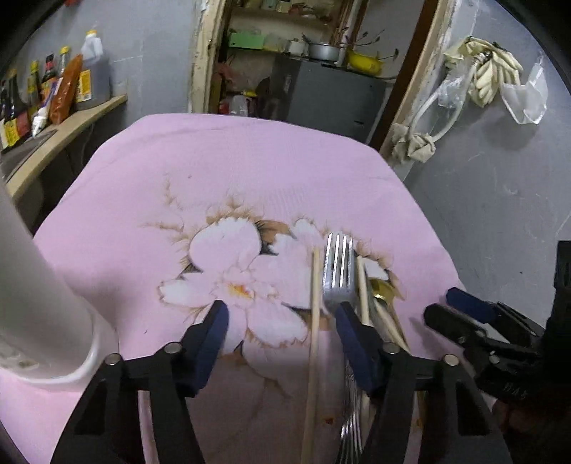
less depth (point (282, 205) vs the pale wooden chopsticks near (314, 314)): the pale wooden chopsticks near (314, 314)
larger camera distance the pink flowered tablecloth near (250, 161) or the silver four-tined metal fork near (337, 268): the pink flowered tablecloth
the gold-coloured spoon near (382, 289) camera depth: 163 mm
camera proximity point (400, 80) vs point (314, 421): point (314, 421)
